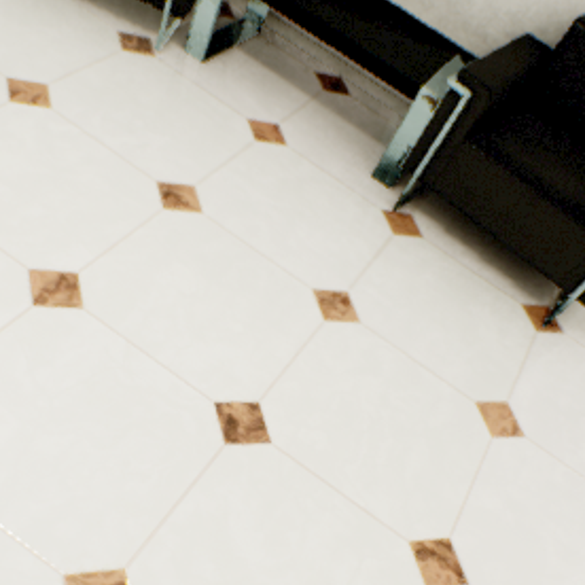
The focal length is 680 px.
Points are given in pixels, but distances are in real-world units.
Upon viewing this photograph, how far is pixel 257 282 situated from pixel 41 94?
1203 millimetres

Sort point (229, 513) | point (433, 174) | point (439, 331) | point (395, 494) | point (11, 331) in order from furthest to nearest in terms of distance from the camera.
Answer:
1. point (433, 174)
2. point (439, 331)
3. point (395, 494)
4. point (11, 331)
5. point (229, 513)

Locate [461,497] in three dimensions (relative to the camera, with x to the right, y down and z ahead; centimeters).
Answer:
(56, 70, 226)

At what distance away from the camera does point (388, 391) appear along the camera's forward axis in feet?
8.15

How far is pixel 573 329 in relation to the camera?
10.6 feet

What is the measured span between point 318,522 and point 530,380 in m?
1.29

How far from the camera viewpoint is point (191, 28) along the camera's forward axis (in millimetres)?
3510

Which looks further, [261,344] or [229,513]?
[261,344]

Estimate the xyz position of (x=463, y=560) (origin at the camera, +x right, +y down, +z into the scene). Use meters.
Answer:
(0.54, 0.85, 2.07)

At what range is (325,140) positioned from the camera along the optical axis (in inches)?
139

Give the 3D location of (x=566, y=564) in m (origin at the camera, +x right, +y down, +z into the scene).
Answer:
(0.91, 0.92, 2.23)

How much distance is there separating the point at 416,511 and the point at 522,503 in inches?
17.8

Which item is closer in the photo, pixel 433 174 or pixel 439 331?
pixel 439 331

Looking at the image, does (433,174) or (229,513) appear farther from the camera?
(433,174)

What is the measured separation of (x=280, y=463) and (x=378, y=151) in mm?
2031

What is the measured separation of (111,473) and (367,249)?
163 centimetres

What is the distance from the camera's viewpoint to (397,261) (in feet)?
10.1

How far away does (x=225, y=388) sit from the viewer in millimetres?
2185

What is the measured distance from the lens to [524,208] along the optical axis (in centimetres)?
304

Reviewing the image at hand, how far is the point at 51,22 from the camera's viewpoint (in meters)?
3.30

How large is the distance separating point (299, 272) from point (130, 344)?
2.75ft

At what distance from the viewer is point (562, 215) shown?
2.97 meters

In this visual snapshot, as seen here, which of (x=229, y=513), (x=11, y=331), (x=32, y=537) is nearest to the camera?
(x=32, y=537)
